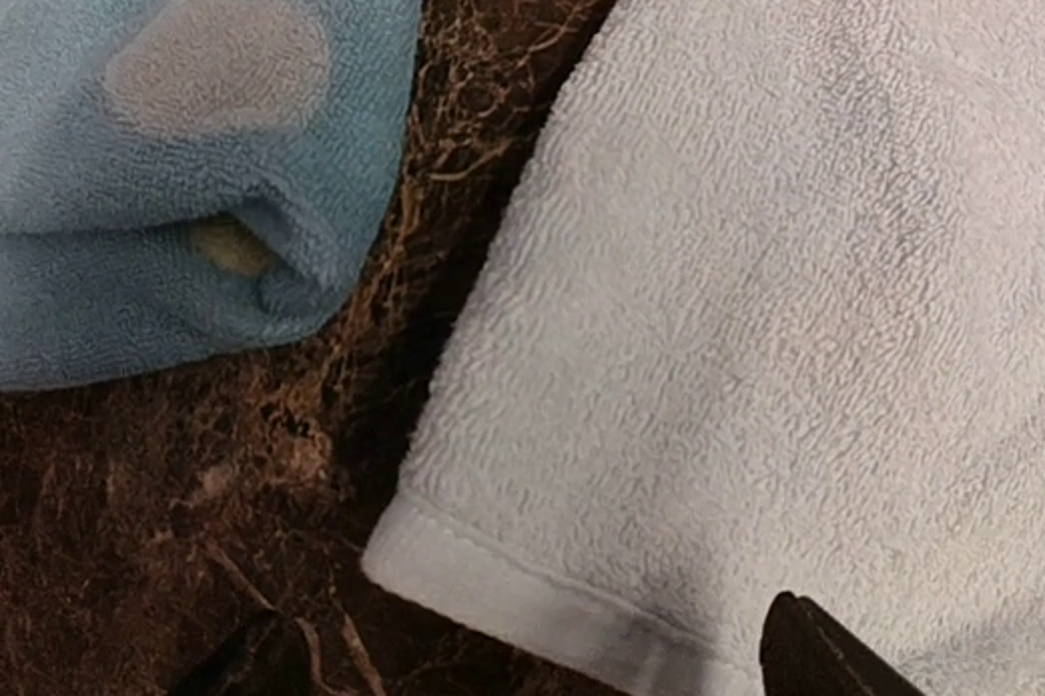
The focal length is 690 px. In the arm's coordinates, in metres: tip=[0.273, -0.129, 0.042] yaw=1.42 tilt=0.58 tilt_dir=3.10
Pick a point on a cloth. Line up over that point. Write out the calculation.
Cloth: pixel (821, 319)
Where the gripper would land: (542, 615)
Offset right in the image ~ 0.053 m
Offset up in the image ~ 0.051 m
Image right, in the arm's axes = (cos(yaw), sin(yaw)) = (cos(1.42), sin(1.42)) = (0.150, 0.989)
Image up, in the arm's axes = (-sin(yaw), cos(yaw)) = (-0.989, 0.150)
Move = offset right * image right + offset up * image up = 0.053 * (0.150, 0.989) + 0.051 * (-0.989, 0.150) = (-0.042, 0.060) m
Target = tip + move = (0.273, -0.129) + (-0.042, 0.060) = (0.231, -0.069) m
Length of the move = sqrt((-0.042)**2 + 0.060**2) = 0.073 m
Lined up before the move (within 0.02 m)? 0.073 >= 0.02, so no
